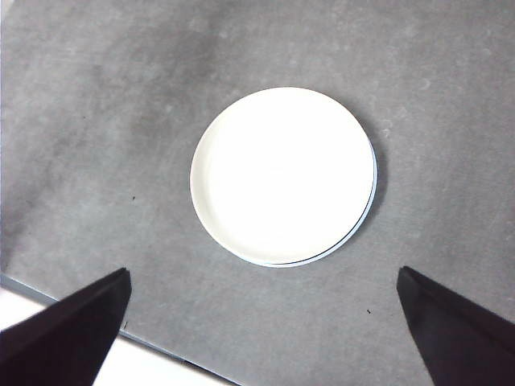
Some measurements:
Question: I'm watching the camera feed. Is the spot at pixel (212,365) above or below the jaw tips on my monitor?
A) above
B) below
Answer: B) below

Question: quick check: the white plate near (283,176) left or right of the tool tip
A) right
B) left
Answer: A) right

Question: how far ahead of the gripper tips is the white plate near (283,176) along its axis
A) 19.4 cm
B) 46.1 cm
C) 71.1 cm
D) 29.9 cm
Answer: D) 29.9 cm

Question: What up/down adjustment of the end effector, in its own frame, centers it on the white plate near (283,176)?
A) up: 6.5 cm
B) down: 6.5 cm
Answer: B) down: 6.5 cm

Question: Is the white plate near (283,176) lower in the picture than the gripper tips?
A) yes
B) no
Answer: B) no

